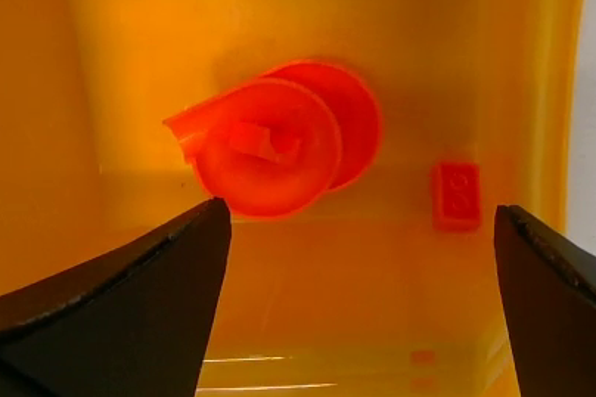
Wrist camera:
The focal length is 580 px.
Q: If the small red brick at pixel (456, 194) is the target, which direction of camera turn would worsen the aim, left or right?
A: Left
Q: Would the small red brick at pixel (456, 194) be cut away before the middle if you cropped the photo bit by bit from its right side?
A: Yes
